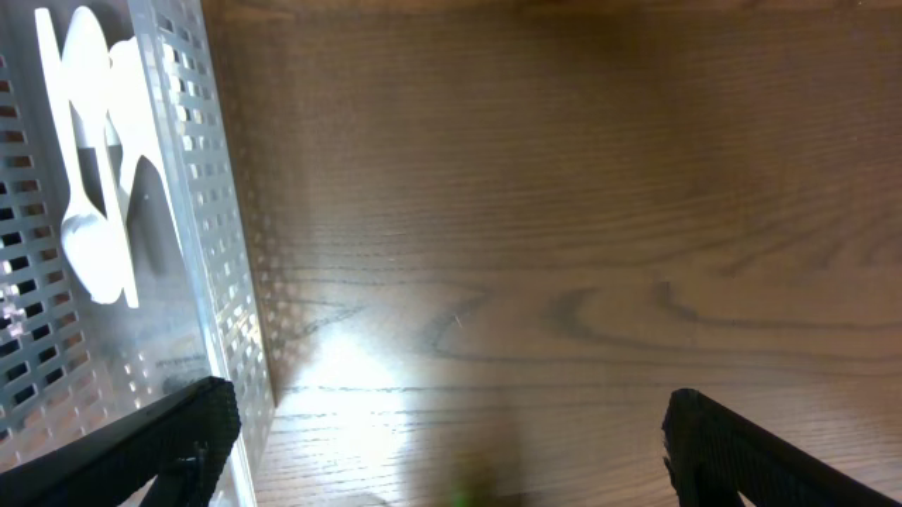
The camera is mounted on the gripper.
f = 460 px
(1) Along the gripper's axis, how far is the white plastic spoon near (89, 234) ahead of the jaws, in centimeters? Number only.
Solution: 17.3
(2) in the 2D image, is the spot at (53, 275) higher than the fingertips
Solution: yes
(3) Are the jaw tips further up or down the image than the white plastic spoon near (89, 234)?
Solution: down
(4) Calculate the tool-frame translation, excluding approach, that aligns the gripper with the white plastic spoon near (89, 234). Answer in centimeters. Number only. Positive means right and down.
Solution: (-21.1, 3.0)
